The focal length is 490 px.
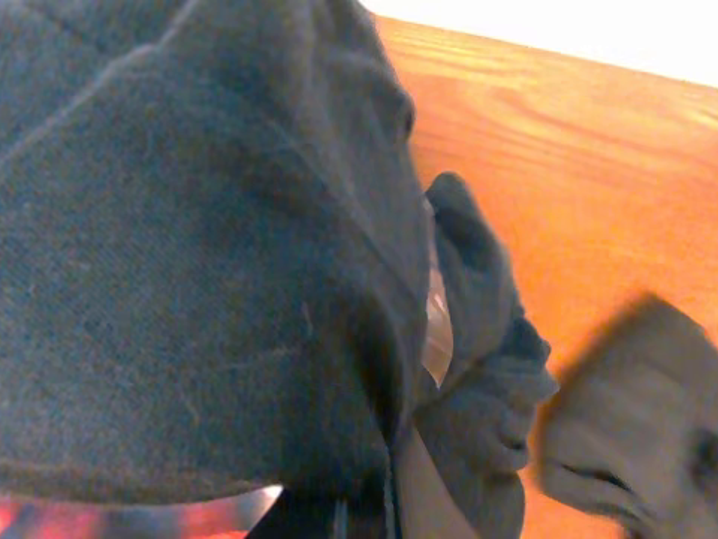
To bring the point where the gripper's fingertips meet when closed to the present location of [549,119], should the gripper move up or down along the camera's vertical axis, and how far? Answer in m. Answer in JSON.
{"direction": "up", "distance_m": 0.192}

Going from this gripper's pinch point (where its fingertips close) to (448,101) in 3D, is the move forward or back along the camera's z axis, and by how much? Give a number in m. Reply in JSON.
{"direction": "forward", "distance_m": 0.388}

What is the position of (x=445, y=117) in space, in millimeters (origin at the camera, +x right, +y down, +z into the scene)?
(85, -150, 477)

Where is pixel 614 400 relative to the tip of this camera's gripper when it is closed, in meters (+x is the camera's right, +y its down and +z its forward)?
(0.211, 0.074, 0.303)

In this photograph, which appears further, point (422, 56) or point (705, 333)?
point (422, 56)

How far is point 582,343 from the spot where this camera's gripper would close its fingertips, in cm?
39.6

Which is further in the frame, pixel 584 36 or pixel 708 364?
pixel 584 36

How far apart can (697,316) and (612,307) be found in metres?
0.096

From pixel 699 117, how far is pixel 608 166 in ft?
0.514

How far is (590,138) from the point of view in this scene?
0.507 metres

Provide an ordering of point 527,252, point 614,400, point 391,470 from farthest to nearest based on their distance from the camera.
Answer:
point 527,252
point 614,400
point 391,470

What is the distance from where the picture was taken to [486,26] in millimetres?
499

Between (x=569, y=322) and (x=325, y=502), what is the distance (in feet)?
1.398

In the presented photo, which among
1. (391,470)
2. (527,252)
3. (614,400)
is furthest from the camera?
(527,252)

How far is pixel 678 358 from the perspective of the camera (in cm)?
41.4

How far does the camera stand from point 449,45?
50.2cm

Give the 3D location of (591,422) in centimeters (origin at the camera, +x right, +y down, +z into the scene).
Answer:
(18.9, 12.5, 39.1)

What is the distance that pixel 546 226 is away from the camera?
18.26 inches

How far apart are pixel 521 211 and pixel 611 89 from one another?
0.671ft

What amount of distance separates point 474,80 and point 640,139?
19.7 cm

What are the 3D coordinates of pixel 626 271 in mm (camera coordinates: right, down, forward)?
(261, 2, 467)

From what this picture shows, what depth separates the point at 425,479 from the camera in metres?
0.065

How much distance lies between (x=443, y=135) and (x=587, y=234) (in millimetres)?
171

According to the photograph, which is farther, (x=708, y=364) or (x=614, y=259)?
(x=614, y=259)

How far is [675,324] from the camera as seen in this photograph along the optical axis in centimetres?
43.1

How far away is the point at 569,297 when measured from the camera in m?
0.446

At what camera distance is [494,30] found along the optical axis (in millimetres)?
505
